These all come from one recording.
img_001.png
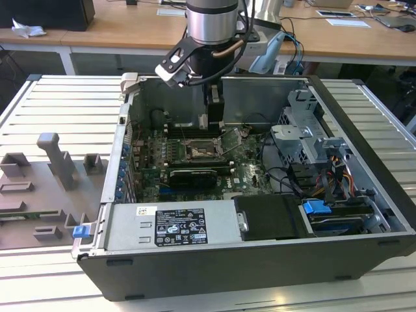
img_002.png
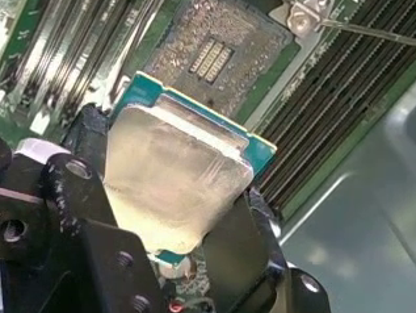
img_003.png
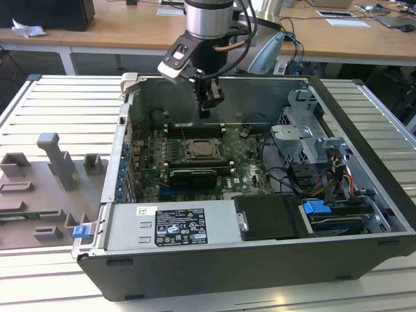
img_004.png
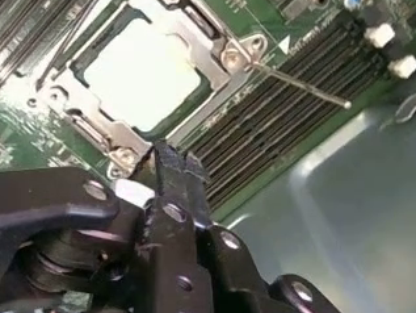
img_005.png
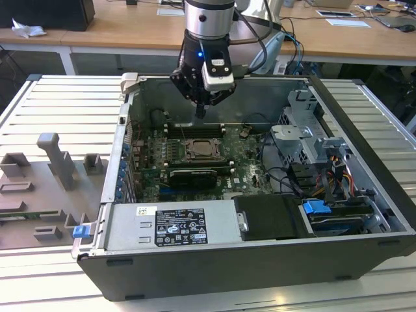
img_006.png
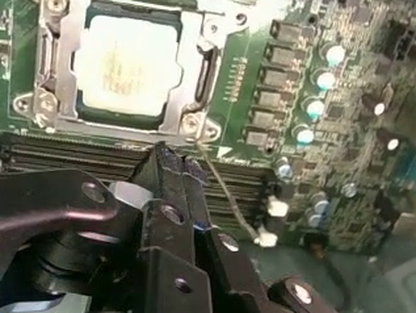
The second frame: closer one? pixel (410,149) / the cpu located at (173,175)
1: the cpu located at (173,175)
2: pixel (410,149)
1

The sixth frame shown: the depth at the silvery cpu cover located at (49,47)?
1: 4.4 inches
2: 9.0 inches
2

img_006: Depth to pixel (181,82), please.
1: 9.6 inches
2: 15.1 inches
1

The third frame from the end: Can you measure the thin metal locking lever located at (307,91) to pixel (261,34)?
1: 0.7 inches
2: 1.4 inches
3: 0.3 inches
2

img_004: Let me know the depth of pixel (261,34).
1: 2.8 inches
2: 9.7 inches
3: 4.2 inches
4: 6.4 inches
2

